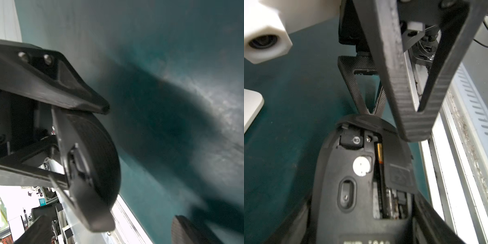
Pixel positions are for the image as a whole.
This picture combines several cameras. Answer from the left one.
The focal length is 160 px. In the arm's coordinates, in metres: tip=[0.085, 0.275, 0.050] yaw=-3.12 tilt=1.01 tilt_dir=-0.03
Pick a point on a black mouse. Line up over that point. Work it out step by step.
Black mouse: pixel (93, 169)
Where the gripper would land: (158, 196)
Error right in the picture ≈ -0.002 m
Error up in the picture ≈ 0.041 m
Picture right, in the arm's axes = (cos(yaw), sin(yaw)) = (cos(-3.12), sin(-3.12)) = (-1.000, -0.022)
Picture up, in the arm's axes = (-sin(yaw), cos(yaw)) = (0.022, -1.000)
Move = error right * picture right + error up * picture up = -0.002 * (-1.000, -0.022) + 0.041 * (0.022, -1.000) = (0.003, -0.041) m
Goal = tip + move = (0.085, 0.275) + (0.003, -0.041) = (0.088, 0.234) m
Distance to move = sqrt(0.003^2 + (-0.041)^2) = 0.041 m
Lined up before moving (within 0.02 m)? 0.041 >= 0.02, so no
